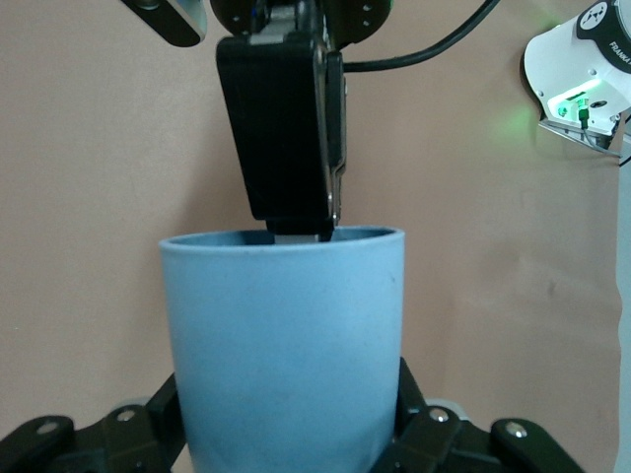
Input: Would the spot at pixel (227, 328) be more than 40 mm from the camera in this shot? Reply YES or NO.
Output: YES
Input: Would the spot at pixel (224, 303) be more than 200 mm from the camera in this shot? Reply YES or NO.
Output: NO
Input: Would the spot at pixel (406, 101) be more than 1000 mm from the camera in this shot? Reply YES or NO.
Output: NO
